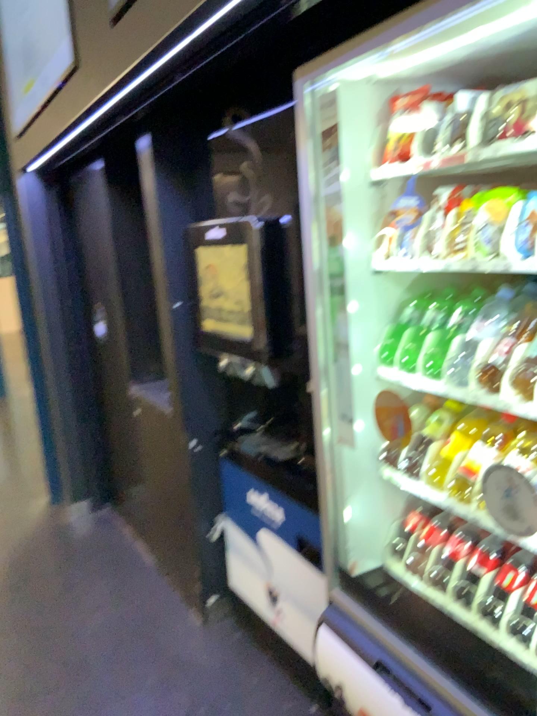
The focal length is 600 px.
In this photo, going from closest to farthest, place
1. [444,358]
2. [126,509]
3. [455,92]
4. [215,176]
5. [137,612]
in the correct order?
1. [455,92]
2. [444,358]
3. [215,176]
4. [137,612]
5. [126,509]

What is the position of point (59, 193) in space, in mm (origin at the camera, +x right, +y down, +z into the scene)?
(-1056, -795, 3045)

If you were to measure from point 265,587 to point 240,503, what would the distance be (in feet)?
0.91

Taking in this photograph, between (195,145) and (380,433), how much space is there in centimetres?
122

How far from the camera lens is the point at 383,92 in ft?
4.47

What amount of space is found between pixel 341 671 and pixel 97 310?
1910mm

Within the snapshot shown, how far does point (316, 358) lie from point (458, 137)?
57 cm

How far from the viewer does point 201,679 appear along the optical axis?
2.06 m

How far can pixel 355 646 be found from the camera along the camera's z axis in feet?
4.67

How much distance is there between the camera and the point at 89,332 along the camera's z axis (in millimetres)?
2934

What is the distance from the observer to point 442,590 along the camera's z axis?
1480 millimetres

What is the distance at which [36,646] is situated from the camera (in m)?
2.32

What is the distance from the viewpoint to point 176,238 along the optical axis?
206 centimetres

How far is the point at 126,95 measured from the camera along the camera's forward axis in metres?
1.61

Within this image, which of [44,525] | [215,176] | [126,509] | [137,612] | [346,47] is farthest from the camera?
[44,525]

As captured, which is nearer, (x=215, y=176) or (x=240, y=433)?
(x=215, y=176)

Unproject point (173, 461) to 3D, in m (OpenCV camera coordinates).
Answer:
(-0.34, 0.41, 2.19)

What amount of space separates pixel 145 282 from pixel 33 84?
0.85m

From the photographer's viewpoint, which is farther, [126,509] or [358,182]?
[126,509]

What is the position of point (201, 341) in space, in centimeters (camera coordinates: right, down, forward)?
(-21, -3, 190)

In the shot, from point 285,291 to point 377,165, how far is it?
409mm

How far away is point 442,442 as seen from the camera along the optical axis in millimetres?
1433

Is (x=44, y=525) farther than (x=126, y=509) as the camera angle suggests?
Yes
